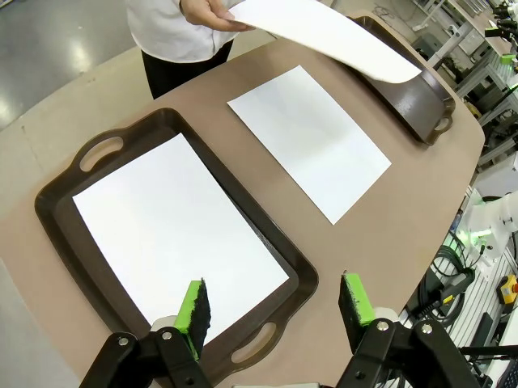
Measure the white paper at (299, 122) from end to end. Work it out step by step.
Real span ≈ 29.3 cm
Opposite edges: (265, 83), (362, 194)
Span in pixels = √((362 - 265)² + (194 - 83)²) = 147 px
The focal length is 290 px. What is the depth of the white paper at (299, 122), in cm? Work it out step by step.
Depth = focal length · real span / span in pixels = 290 · 29.3 / 147 = 57.8 cm
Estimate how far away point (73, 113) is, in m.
1.321
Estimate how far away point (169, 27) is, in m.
0.515
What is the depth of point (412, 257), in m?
0.520
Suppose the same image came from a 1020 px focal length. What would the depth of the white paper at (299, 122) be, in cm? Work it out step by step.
Depth = focal length · real span / span in pixels = 1020 · 29.3 / 147 = 203.3 cm
